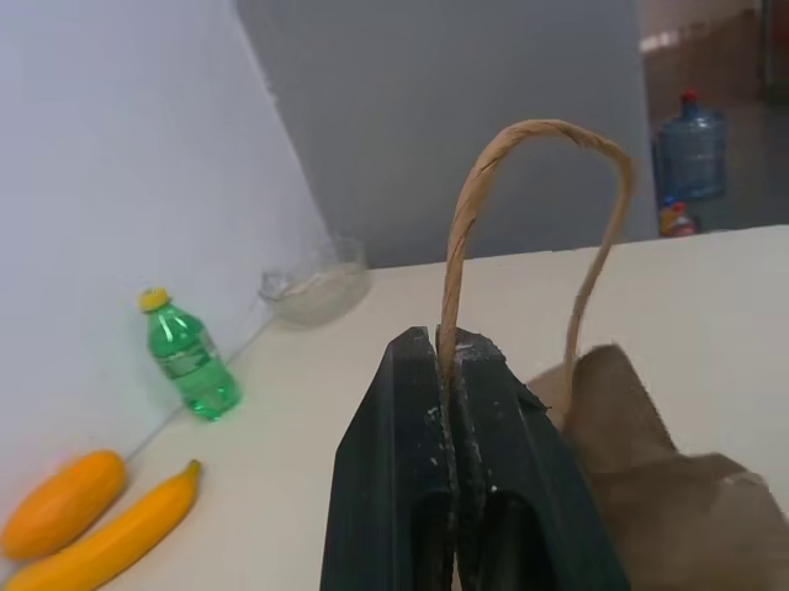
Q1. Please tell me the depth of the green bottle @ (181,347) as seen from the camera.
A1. 20.6 in

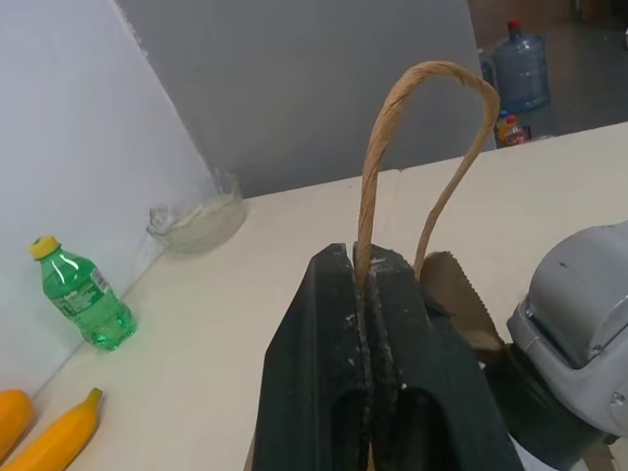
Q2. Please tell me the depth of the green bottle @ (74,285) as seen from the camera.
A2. 20.0 in

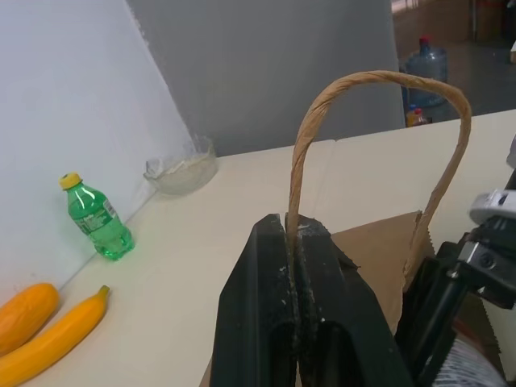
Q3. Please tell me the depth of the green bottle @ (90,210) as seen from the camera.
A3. 20.2 in

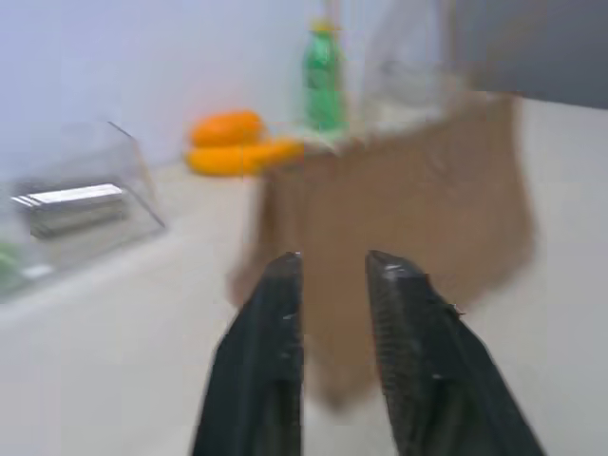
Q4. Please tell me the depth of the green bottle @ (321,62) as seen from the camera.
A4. 22.9 in

